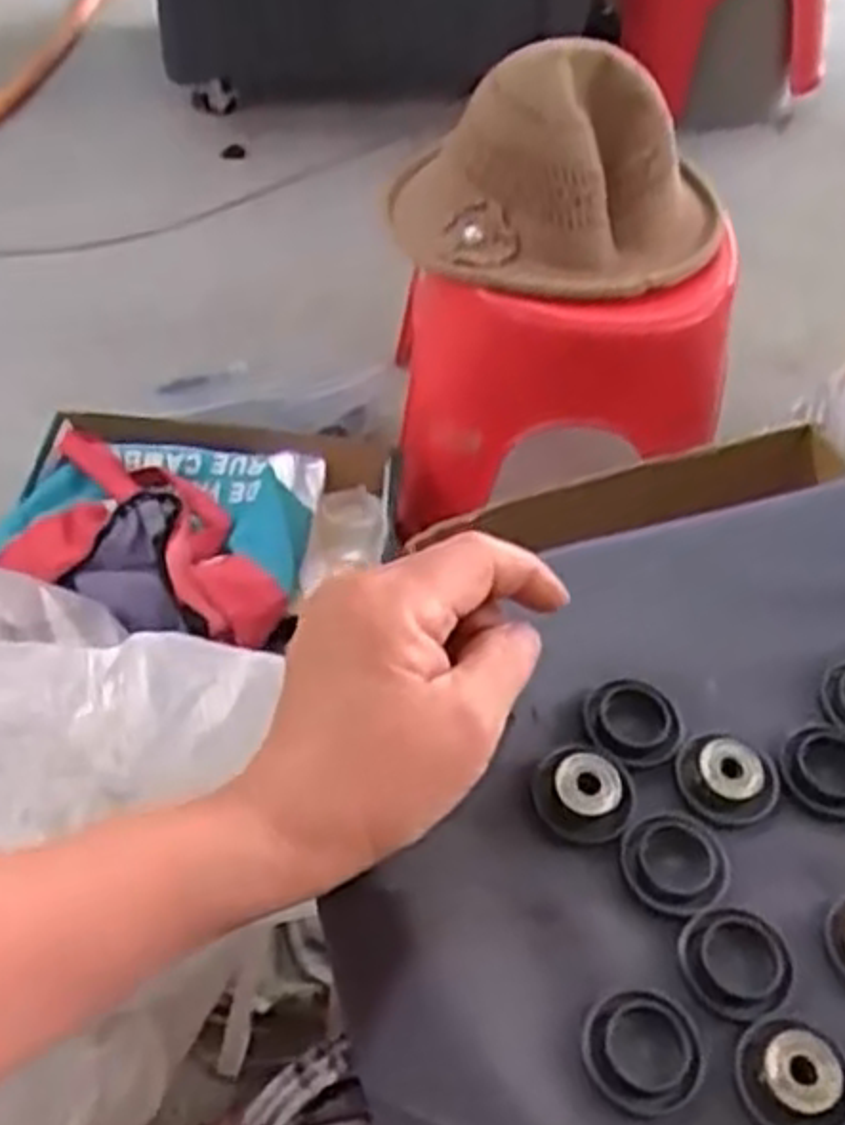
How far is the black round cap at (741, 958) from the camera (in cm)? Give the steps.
Endpoints: (680, 965), (791, 965)
Physical size ≈ 3.4 cm
Size in the image = 791 - 680 = 111 px
Focal length ≈ 1190 px
Distance = focal length · physical size / size in the image = 1190 · 3.4 / 111 = 36.5 cm
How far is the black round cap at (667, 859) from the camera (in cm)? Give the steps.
Endpoints: (620, 866), (727, 866)
Physical size ≈ 3.3 cm
Size in the image = 727 - 620 = 107 px
Distance = focal length · physical size / size in the image = 1190 · 3.3 / 107 = 36.7 cm
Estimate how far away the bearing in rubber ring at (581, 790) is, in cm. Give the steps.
Endpoints: (530, 796), (632, 796)
Physical size ≈ 3.3 cm
Size in the image = 632 - 530 = 102 px
Distance = focal length · physical size / size in the image = 1190 · 3.3 / 102 = 38.5 cm
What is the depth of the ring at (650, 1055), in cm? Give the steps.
Endpoints: (641, 990), (641, 1118)
Physical size ≈ 3.7 cm
Size in the image = 1118 - 990 = 128 px
Distance = focal length · physical size / size in the image = 1190 · 3.7 / 128 = 34.4 cm
